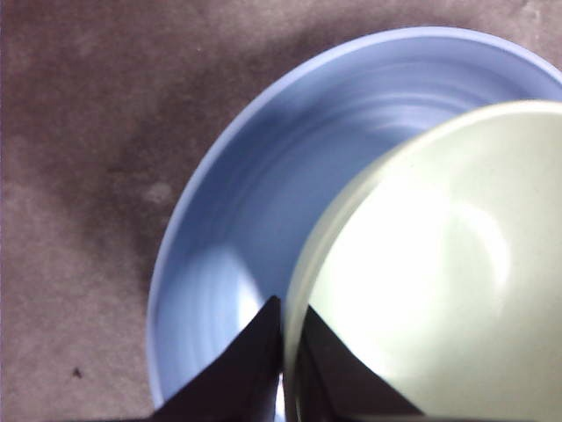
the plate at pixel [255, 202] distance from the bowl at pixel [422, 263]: 0.070 m
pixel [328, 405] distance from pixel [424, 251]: 0.100 m
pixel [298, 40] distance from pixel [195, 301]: 0.101 m
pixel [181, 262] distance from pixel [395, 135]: 0.093 m
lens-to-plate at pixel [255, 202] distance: 0.146 m
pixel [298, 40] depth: 0.147 m
